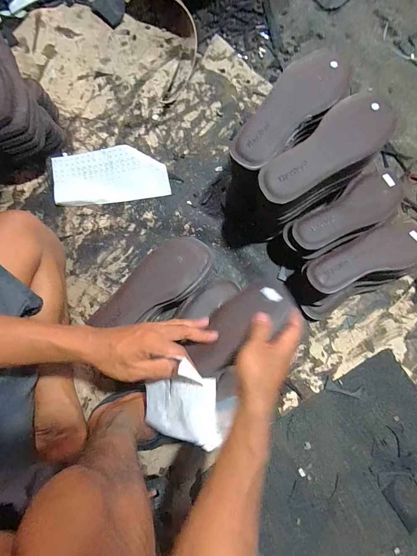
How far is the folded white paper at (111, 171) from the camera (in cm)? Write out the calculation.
Opposite edges: (52, 182), (165, 166)
Real span ≈ 24.4 cm
Span in pixels = √((165 - 52)² + (182 - 166)²) = 114 px
Focal length ≈ 280 px
Depth = focal length · real span / span in pixels = 280 · 24.4 / 114 = 59.9 cm
